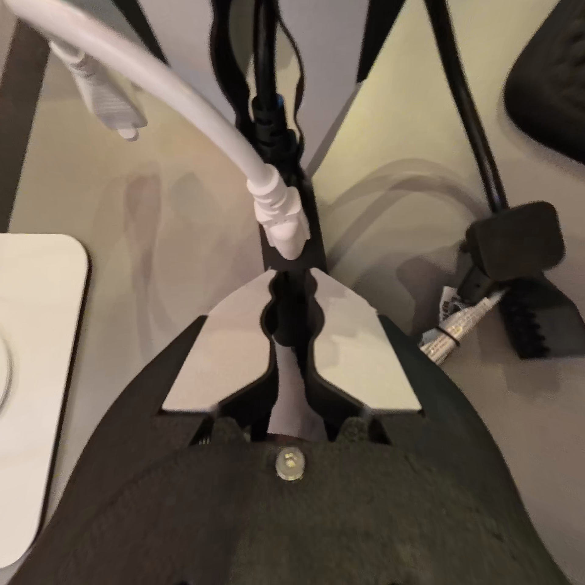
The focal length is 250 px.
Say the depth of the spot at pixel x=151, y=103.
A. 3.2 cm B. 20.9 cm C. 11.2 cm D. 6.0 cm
B
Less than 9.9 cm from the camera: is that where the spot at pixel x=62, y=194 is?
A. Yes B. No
B
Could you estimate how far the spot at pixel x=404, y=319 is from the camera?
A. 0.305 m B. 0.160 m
B
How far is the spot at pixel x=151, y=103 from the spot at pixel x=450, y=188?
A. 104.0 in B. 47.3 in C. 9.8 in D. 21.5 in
C
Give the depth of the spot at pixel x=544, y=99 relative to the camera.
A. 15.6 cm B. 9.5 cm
A
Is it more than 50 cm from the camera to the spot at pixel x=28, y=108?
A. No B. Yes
A
